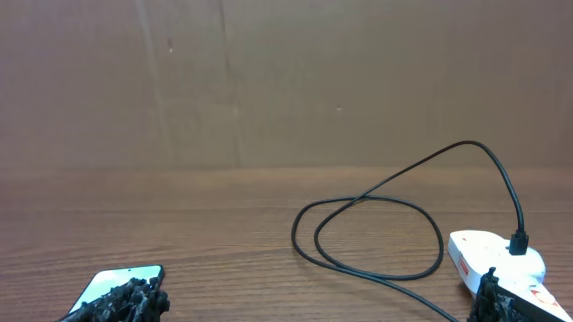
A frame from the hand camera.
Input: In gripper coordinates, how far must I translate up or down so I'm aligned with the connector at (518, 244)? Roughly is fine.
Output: Move 105 millimeters down.
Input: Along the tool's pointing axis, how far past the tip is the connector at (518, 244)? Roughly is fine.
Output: Estimated 172 millimeters.
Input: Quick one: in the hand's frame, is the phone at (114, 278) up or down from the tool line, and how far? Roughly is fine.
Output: Go 178 millimeters down.
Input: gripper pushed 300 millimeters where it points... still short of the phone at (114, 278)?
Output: No
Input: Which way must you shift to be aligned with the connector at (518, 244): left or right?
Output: Pretty sure it's right.
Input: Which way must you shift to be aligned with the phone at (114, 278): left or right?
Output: Left, judging by the image.
